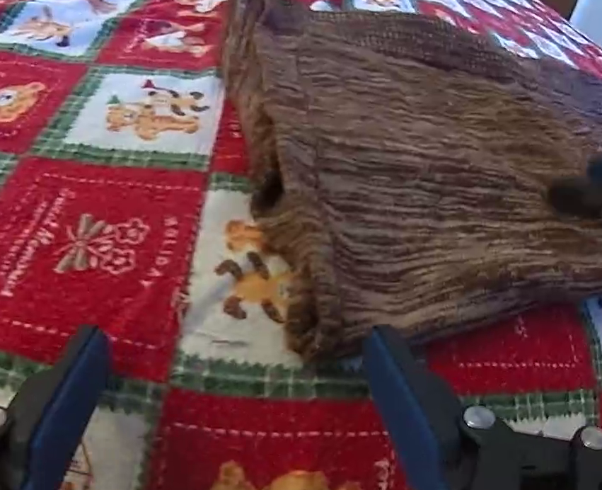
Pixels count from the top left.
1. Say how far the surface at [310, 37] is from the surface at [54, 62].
0.162 meters
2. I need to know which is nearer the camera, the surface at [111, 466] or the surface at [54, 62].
The surface at [111, 466]
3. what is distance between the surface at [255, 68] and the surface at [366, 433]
0.189 meters
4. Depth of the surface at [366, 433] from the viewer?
0.125 meters
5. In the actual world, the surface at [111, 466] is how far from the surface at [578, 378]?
0.183 meters
